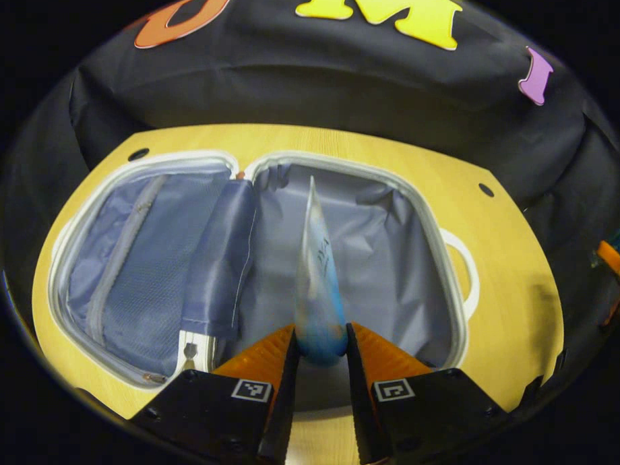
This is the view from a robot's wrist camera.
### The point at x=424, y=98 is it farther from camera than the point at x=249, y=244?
yes

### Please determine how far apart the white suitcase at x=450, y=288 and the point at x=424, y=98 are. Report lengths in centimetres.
47.0

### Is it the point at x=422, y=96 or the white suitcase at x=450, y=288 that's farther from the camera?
point at x=422, y=96

